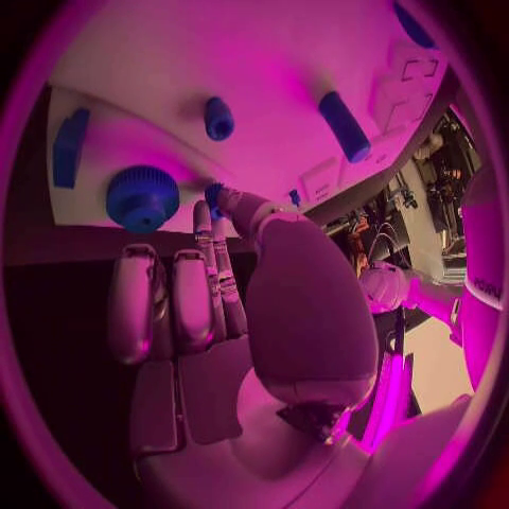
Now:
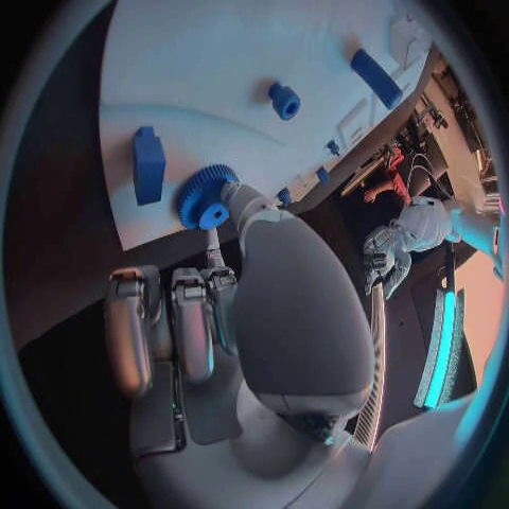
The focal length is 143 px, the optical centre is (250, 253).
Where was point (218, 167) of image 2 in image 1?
[151, 171]
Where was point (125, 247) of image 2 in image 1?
[58, 221]
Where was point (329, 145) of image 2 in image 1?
[291, 194]
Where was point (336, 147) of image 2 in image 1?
[297, 198]
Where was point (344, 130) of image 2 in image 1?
[307, 183]
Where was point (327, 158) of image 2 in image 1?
[287, 206]
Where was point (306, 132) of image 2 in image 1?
[260, 169]
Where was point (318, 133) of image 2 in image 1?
[276, 175]
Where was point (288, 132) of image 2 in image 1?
[237, 161]
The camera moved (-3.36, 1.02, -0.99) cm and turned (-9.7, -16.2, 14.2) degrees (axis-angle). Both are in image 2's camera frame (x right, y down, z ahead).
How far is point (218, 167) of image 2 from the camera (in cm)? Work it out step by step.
Match in image 1: (151, 171)
Lens distortion: too large to triangulate
Depth by eye: about 10.3 cm
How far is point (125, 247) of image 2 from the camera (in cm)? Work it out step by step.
Match in image 1: (58, 221)
Lens distortion: too large to triangulate
Depth by eye: about 10.8 cm
